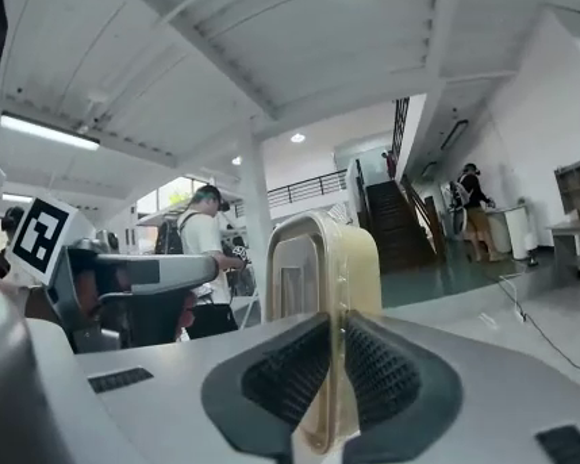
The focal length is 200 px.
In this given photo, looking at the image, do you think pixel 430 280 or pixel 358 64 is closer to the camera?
pixel 358 64

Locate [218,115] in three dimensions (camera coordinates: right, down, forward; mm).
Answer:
(-1073, -1600, 2657)

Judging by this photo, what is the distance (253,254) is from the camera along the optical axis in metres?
2.867

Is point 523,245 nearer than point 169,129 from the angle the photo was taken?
Yes

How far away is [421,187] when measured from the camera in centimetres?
678.5

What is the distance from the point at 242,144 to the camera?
288.8 cm

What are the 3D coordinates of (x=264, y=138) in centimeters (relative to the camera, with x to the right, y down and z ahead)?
(-42.3, -138.4, 294.0)

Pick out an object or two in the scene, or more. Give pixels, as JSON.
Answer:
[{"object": "container", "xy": [321, 254]}]

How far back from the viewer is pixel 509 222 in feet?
6.299

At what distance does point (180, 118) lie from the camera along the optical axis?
8.442 ft

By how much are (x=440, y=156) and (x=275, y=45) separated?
18.464 feet

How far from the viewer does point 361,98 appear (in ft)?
7.044

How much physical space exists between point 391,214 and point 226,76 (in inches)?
228.16

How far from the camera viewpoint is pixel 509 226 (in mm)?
1940

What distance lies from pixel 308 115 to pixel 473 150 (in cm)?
377.5

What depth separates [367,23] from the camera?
1.296 meters

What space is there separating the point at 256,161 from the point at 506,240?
4304 mm

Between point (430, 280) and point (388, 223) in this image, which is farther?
point (388, 223)
